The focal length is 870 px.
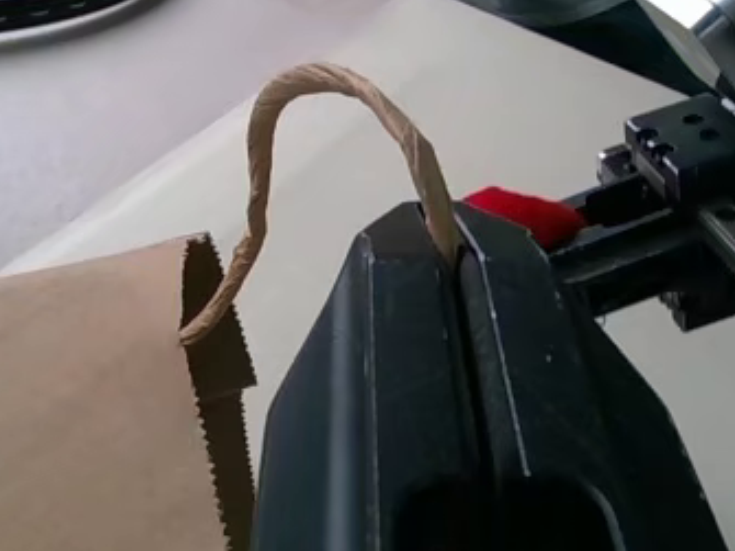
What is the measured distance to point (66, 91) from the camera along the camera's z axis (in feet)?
1.369

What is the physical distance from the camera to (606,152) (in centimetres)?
24.3

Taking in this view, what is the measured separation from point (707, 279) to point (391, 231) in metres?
0.163

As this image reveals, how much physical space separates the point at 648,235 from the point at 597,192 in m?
0.019

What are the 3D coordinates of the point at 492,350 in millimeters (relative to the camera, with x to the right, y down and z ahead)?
(10, 6, 69)

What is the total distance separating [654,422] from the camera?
0.224 feet

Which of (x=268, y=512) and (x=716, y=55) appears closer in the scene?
(x=268, y=512)

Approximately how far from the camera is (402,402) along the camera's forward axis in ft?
0.216

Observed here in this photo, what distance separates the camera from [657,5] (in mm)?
219

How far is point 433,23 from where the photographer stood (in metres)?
0.585

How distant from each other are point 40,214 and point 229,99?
0.433 ft

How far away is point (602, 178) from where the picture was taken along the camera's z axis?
0.816 ft

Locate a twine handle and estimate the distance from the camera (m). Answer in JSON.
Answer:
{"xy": [319, 80], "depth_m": 0.099}

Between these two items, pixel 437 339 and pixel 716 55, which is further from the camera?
pixel 716 55

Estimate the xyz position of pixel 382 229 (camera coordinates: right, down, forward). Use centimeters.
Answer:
(0.2, -0.5, 8.7)

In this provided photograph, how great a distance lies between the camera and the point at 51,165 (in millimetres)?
375

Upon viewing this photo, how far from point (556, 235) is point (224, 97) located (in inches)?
10.87

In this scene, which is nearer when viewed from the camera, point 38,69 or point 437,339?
point 437,339
